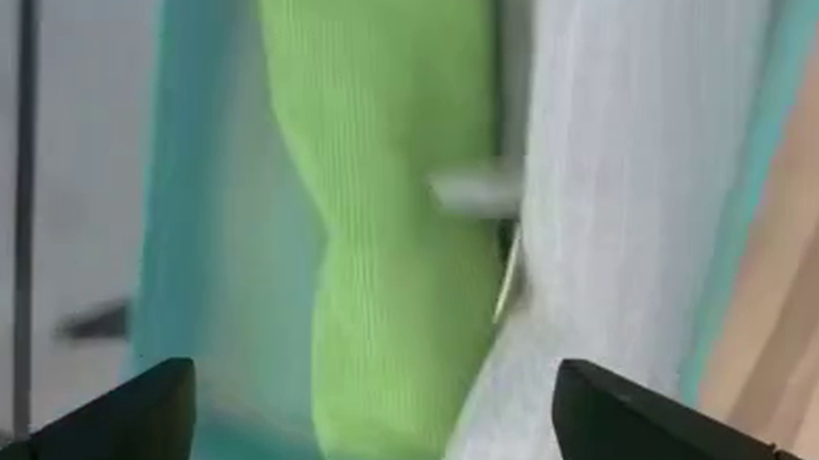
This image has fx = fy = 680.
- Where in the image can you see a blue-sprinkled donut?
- not in frame
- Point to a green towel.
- [372, 160]
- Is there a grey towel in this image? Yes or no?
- yes
